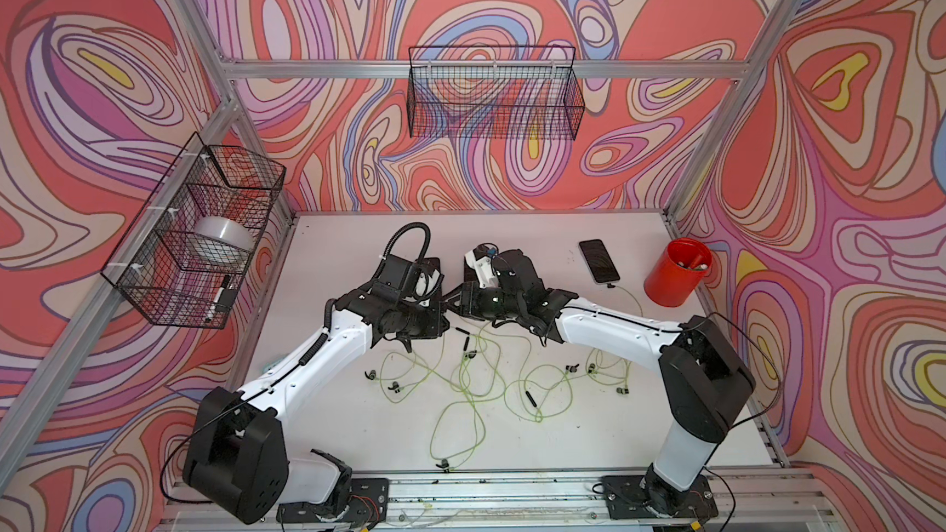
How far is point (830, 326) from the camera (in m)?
0.73
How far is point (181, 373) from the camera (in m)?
0.81
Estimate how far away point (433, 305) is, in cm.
74.3
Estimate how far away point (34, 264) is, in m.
0.53
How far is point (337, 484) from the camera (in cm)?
64.6
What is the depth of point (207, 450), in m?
0.42
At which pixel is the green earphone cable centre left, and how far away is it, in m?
(453, 465), 0.796 m
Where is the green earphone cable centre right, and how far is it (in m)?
(524, 379), 0.899 m
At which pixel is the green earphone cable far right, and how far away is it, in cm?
(621, 387), 88.6 cm
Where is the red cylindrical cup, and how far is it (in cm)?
(683, 263), 101.3 cm
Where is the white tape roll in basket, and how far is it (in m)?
(227, 230), 0.754 m
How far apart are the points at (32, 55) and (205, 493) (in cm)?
59.5
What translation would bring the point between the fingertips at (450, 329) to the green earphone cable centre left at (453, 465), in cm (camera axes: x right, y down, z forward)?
0.6, 26.4, -3.0
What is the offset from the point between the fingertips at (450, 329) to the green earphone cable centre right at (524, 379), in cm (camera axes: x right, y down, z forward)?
16.2, 12.7, 7.3
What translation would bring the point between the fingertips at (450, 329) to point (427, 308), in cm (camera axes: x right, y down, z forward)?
-4.1, -5.4, -7.7
